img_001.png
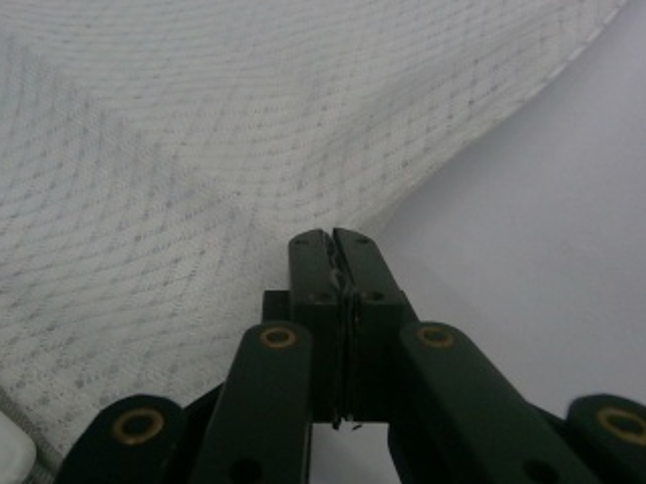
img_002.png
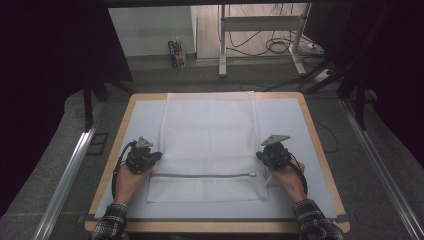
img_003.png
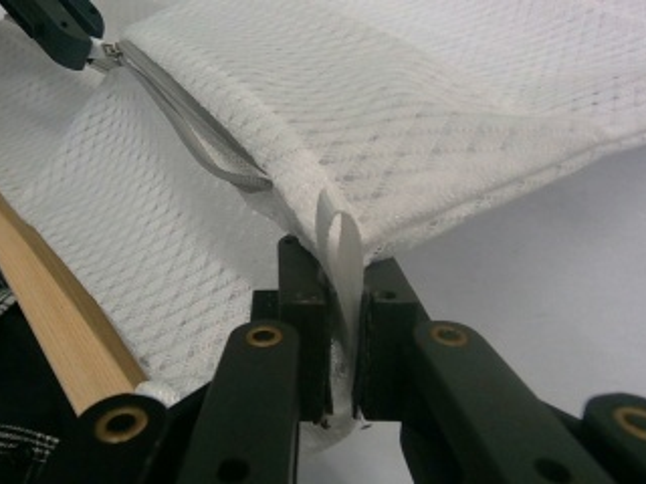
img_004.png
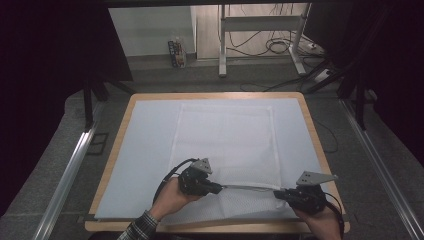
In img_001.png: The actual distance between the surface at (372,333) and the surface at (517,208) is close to 4 inches.
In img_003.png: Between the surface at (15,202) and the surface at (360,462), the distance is 8 inches.
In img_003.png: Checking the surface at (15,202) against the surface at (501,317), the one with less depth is the surface at (501,317).
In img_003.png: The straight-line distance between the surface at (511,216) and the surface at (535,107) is 2 inches.
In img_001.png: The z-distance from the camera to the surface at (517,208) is 6 inches.
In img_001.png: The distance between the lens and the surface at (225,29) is 7 inches.
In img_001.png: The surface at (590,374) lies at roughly 5 inches from the camera.
